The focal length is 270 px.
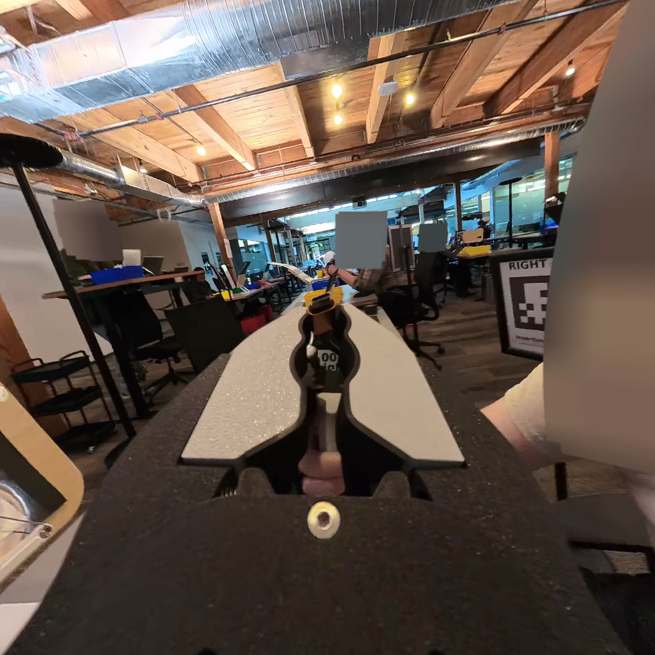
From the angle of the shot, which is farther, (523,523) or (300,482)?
(300,482)

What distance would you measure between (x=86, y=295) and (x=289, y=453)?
9.241 feet

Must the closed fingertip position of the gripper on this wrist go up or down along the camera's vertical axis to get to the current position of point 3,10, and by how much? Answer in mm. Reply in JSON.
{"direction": "up", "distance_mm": 1926}

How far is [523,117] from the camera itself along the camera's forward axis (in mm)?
4683

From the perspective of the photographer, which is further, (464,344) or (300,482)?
(464,344)

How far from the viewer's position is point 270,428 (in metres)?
0.069

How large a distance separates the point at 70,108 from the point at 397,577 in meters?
3.527

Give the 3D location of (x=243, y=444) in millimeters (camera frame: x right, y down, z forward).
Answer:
(-20, 28, 66)

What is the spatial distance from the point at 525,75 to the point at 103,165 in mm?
6192

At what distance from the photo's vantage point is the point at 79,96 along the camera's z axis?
2121mm

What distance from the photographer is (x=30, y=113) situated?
2215mm

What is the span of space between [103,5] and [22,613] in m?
3.600

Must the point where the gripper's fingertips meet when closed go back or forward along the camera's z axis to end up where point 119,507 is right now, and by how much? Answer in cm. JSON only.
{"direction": "back", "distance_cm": 9.0}

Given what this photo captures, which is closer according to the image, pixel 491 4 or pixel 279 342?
pixel 279 342

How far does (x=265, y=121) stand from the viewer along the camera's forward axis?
4.581 meters

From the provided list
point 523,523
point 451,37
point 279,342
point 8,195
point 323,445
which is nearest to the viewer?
point 523,523

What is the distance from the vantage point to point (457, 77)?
3.860 metres

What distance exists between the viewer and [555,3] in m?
2.758

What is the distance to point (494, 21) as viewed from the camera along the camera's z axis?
2.737m

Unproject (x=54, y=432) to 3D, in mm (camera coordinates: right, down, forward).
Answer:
(-2245, 863, 2262)

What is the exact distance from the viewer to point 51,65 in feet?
6.404

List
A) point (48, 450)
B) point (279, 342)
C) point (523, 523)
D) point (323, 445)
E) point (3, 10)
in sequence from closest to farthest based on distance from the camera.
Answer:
point (523, 523)
point (279, 342)
point (323, 445)
point (48, 450)
point (3, 10)

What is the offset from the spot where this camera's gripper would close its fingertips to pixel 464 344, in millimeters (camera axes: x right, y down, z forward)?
(1401, 181, 2658)

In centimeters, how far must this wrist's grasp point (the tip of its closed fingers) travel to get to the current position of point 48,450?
46.8

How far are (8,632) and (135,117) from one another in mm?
5173

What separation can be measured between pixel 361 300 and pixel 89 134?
3.682 metres

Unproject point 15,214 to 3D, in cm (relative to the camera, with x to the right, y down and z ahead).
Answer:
(-461.2, -166.7, 406.3)
